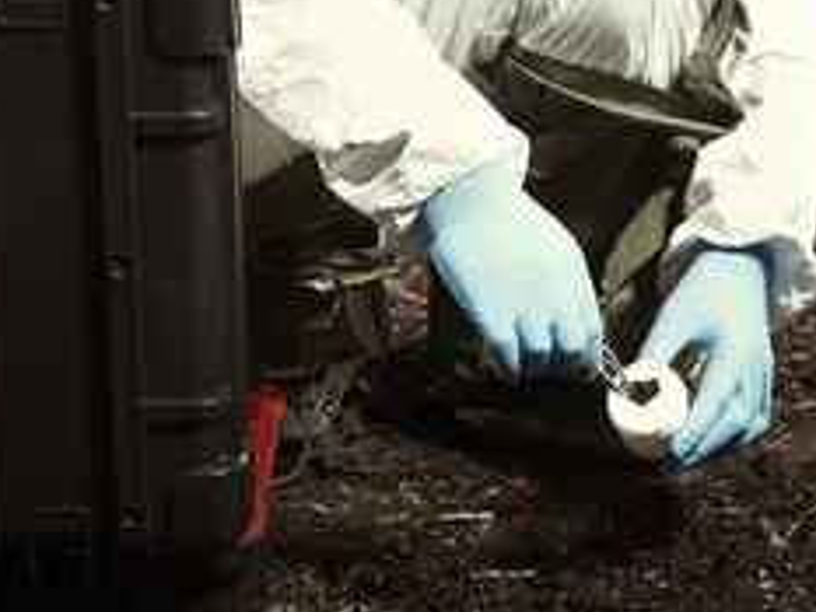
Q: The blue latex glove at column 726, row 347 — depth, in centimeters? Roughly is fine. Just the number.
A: 225
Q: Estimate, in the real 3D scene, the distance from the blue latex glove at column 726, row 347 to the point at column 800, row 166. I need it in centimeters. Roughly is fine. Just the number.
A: 15
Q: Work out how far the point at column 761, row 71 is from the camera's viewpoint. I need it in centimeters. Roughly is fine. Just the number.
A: 238
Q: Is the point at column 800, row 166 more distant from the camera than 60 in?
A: yes
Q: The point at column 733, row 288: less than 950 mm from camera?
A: no
